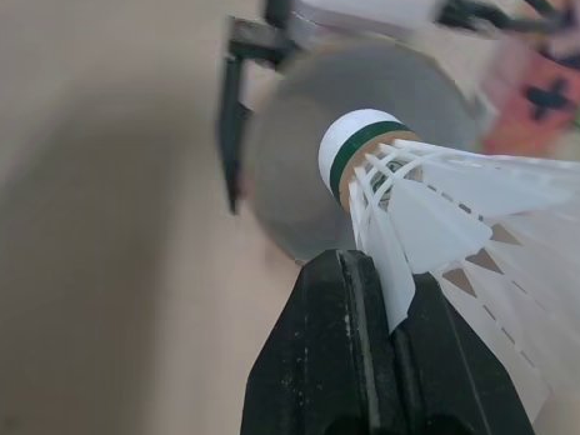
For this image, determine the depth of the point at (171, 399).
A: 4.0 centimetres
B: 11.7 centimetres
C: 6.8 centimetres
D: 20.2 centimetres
D
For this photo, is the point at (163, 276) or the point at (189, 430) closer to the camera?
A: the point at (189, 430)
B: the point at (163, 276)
A
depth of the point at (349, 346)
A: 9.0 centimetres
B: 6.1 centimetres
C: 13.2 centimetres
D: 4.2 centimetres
B
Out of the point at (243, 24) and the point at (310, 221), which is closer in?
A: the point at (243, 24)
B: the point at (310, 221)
B
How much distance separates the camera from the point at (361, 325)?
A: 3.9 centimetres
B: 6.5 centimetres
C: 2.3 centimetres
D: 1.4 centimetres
B
